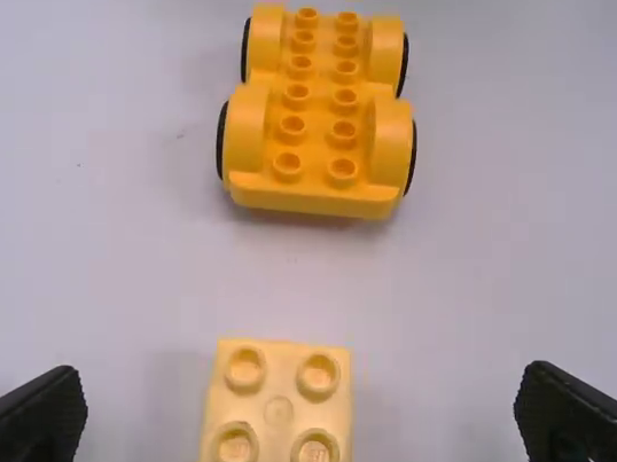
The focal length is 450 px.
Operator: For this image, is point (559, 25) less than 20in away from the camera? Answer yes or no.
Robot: yes
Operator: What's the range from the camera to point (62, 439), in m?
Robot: About 0.086m from the camera.
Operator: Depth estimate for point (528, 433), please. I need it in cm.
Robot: I'd estimate 9.2cm.
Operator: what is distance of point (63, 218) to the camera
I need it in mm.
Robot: That's 145mm.
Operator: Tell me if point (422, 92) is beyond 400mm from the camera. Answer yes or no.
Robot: no
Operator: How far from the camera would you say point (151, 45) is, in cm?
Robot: The depth is 19.7cm.
